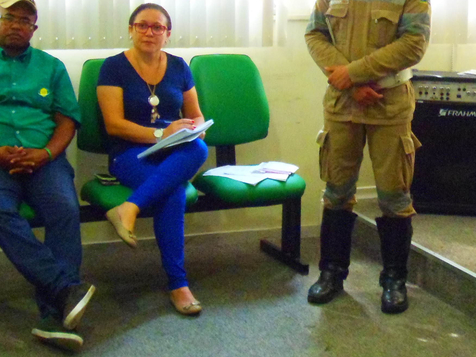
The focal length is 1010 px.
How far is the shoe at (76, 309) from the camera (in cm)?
412.3
